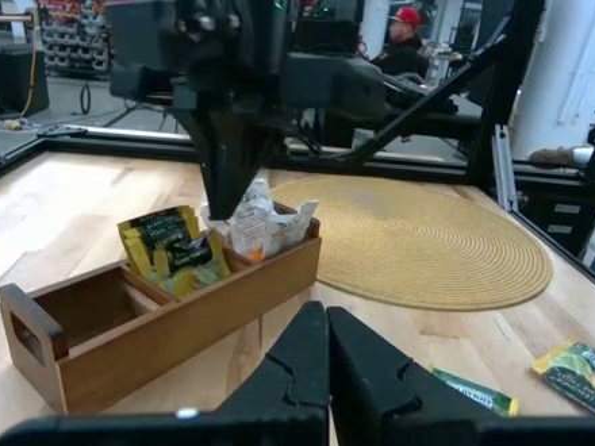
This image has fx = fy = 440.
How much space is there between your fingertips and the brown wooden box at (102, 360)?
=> Around 18.0 centimeters.
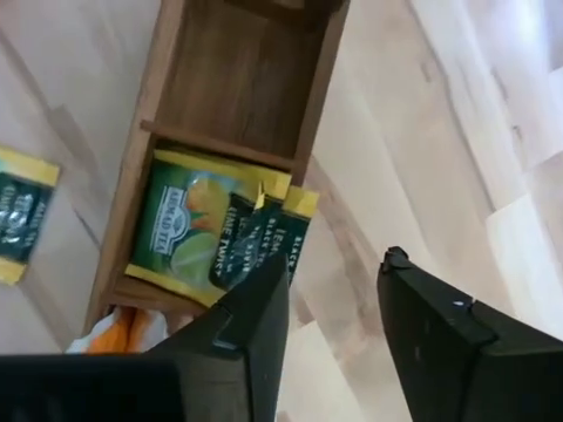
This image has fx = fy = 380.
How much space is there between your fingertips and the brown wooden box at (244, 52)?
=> Around 14.9 centimeters.
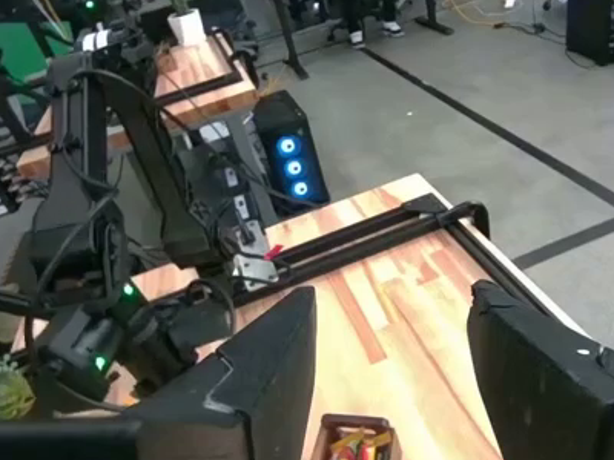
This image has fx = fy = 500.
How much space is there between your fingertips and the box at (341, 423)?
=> Around 43.5 centimeters.
